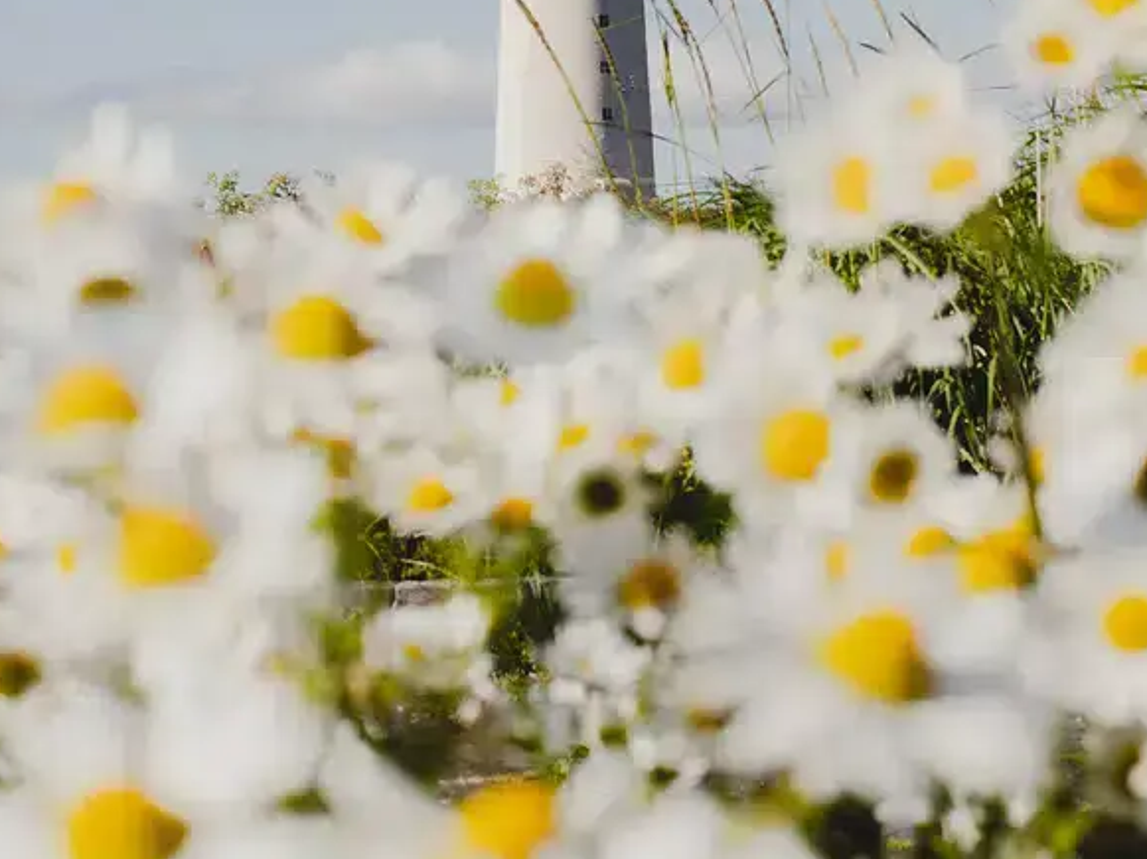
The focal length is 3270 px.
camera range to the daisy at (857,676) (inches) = 15
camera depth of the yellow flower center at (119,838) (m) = 0.38
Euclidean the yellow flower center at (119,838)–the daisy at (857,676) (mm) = 89
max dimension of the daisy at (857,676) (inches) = 2
